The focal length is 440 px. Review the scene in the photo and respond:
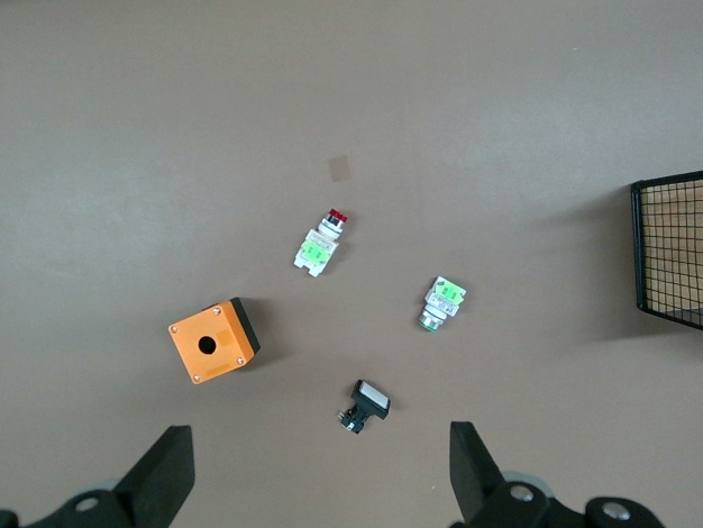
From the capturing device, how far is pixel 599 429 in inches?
21.65

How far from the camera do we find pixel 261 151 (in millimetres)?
542

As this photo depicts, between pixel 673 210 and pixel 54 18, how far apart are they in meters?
0.77

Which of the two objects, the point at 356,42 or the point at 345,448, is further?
the point at 345,448

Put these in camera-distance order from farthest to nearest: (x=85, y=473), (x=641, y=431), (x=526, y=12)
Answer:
(x=85, y=473) → (x=641, y=431) → (x=526, y=12)

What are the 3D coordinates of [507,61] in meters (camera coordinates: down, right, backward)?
(-0.240, 0.184, -0.515)

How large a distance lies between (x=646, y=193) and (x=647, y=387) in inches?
9.49

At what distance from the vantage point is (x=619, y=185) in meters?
0.52

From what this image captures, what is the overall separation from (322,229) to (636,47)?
0.42 metres

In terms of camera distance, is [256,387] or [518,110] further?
[256,387]

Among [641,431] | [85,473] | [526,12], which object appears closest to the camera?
[526,12]

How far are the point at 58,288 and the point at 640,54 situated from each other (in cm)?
78.1

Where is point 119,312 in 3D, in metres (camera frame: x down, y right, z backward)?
(0.065, -0.308, -0.573)

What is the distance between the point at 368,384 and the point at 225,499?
0.26 m

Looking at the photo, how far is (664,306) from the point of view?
51.1cm

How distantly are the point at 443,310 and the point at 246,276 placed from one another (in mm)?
250

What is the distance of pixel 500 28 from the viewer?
1.679 ft

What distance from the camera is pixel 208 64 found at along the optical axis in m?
0.54

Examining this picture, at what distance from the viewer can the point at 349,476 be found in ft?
1.89

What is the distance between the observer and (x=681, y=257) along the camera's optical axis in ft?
1.56

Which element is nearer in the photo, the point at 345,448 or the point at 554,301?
the point at 554,301

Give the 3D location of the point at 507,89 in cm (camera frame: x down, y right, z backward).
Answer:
(-20.8, 18.5, -51.8)

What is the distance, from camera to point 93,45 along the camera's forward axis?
0.54 m
